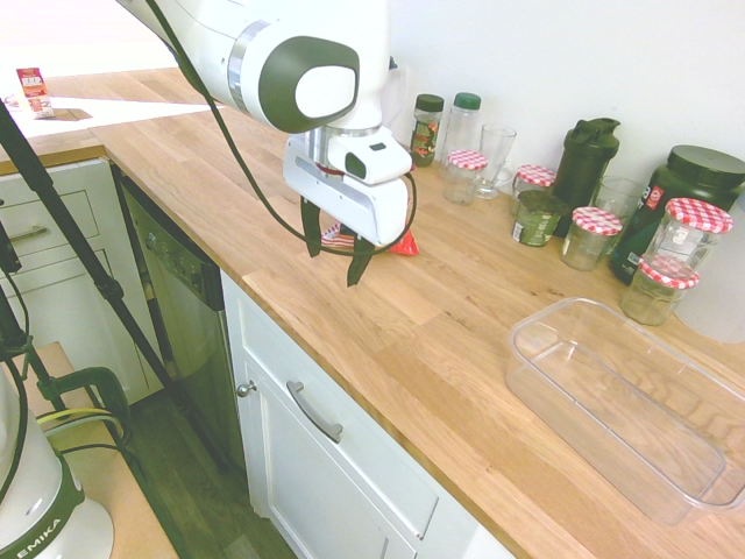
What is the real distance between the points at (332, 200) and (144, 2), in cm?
27.1
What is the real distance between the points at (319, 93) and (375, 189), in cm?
12.2
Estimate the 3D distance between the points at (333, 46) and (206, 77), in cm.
13.3
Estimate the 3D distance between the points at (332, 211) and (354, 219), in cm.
4.2
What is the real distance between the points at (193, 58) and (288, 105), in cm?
12.1
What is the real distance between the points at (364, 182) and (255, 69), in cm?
15.8
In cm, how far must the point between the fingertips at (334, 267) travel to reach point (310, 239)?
5.3
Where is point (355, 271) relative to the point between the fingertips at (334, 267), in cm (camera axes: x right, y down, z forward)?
3.2, 0.8, -5.0
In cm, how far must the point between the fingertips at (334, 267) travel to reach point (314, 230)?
6.0
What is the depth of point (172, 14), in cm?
40.6
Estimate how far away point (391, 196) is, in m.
0.510
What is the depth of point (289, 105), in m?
0.403
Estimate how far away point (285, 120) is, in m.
0.415
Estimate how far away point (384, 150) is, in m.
0.509
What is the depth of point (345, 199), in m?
0.554
